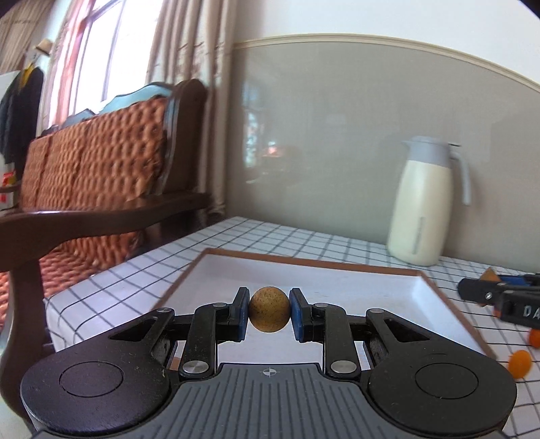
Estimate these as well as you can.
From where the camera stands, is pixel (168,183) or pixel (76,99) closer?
pixel (168,183)

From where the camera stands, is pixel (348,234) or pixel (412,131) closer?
pixel (412,131)

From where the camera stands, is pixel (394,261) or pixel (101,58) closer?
pixel (394,261)

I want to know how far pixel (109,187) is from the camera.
65.2 centimeters

